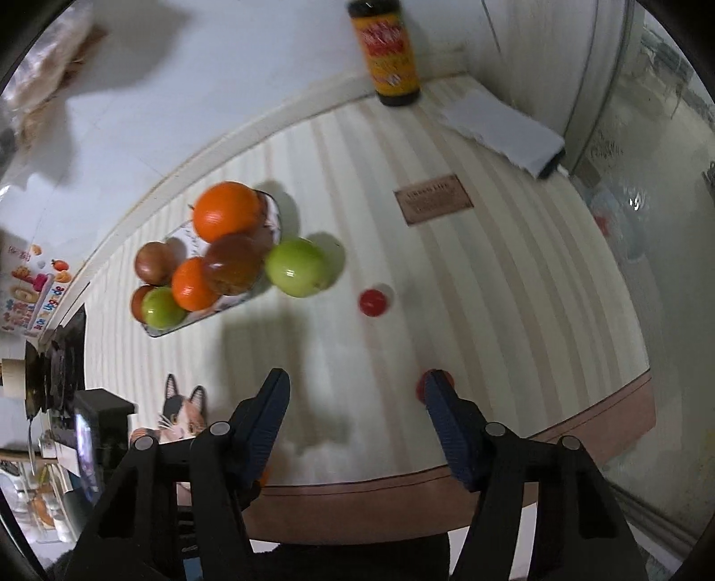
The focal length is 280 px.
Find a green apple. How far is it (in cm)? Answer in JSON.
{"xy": [296, 265], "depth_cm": 23.7}
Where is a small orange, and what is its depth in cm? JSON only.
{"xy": [192, 293], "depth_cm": 26.5}
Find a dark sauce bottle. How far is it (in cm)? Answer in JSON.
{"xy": [398, 83], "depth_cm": 27.3}
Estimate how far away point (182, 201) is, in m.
0.399
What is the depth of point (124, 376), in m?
0.351
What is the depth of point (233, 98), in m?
0.291
